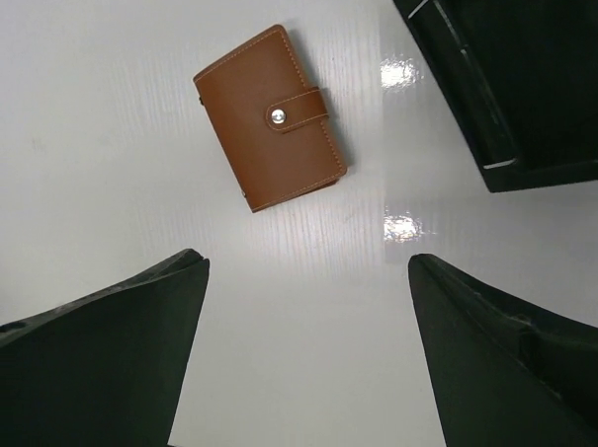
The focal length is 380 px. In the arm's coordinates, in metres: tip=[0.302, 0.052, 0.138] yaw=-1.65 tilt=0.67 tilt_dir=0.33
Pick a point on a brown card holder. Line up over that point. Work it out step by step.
Brown card holder: at (267, 113)
Going straight down, the gripper lands at: (371, 191)
Gap right in the picture: about -0.069 m
Gap up in the picture: about 0.055 m
Picture right, in the arm's axes = (cos(yaw), sin(yaw)) = (cos(-1.65), sin(-1.65)) = (-0.079, -0.997)
Picture up, in the arm's axes = (-sin(yaw), cos(yaw)) = (0.997, -0.079)
Move = gap right * picture right + gap up * picture up = -0.069 * (-0.079, -0.997) + 0.055 * (0.997, -0.079) = (0.060, 0.064) m
Target = tip + move = (0.302, 0.052) + (0.060, 0.064) = (0.362, 0.116) m
Length of the move = sqrt(0.060^2 + 0.064^2) = 0.088 m
Lined up before the move (within 0.02 m)? 0.088 >= 0.02, so no
